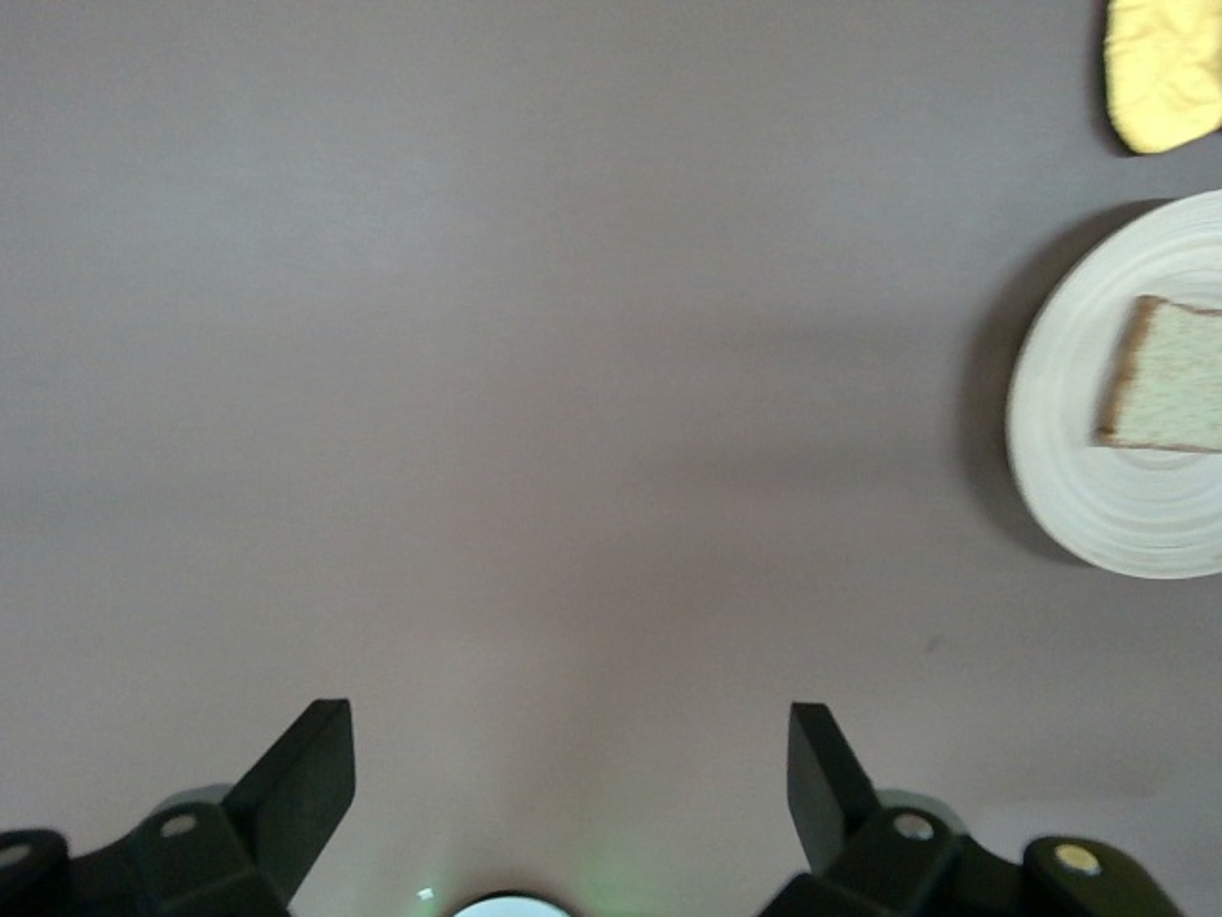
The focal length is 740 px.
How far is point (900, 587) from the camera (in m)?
0.630
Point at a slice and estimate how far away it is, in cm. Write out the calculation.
Position in the image: (1165, 396)
Edges: (1159, 448), (1168, 301)
Size in pixels = √((1168 - 1159)² + (448 - 301)²) = 147 px
Physical size ≈ 11.4 cm
Depth = focal length × physical size / size in pixels = 740 × 11.4 / 147 = 57.4 cm
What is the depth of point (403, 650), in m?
0.618
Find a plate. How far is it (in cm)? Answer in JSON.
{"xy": [1135, 511], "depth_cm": 60.1}
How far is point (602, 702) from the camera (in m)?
0.643
